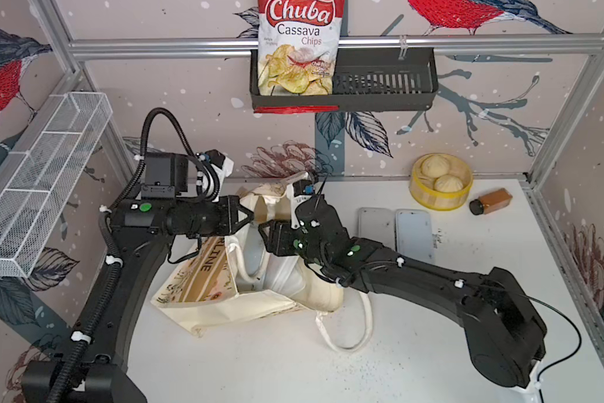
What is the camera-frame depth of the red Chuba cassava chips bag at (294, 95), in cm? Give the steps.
Actual size: about 15.7 cm
Edges: (258, 95), (331, 95)
Size in the image = 331 - 258 = 73 px
Focal length: about 420 px
Distance from the camera = focal length * actual size / size in the image = 420 * 15.7 / 73 = 90.3 cm
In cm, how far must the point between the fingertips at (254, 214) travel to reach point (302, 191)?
10.1
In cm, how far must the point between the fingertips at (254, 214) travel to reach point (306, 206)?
12.5
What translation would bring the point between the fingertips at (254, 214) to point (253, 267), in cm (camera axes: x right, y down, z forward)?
-1.4, 11.1, 8.6
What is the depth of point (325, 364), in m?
0.885
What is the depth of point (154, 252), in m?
0.540
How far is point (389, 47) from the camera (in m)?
0.938
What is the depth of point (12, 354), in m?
0.807
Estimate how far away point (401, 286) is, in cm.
61.0
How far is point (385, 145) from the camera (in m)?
1.205
